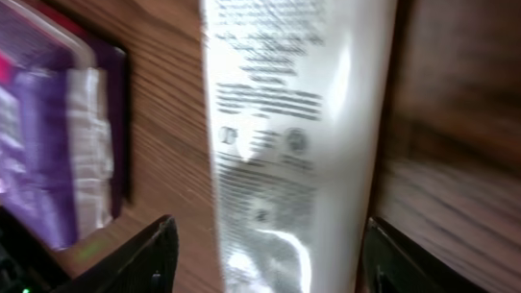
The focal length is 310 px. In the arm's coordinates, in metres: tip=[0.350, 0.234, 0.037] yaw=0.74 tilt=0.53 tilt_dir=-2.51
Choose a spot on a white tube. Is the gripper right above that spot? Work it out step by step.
White tube: at (298, 1)
Going straight down, the gripper lands at: (295, 201)
Error right in the image: about -0.002 m
Error up in the image: about 0.066 m
Image right, in the arm's axes = (cos(yaw), sin(yaw)) = (cos(0.74), sin(0.74)) = (0.738, 0.674)
Image up, in the arm's axes = (-sin(yaw), cos(yaw)) = (-0.674, 0.738)
Move = error right * image right + error up * image up = -0.002 * (0.738, 0.674) + 0.066 * (-0.674, 0.738) = (-0.046, 0.047) m
New position = tip + move = (0.350, 0.234) + (-0.046, 0.047) = (0.304, 0.281) m
Length of the move = sqrt((-0.046)^2 + 0.047^2) = 0.066 m
Lined up (within 0.02 m)? 0.066 >= 0.02, so no
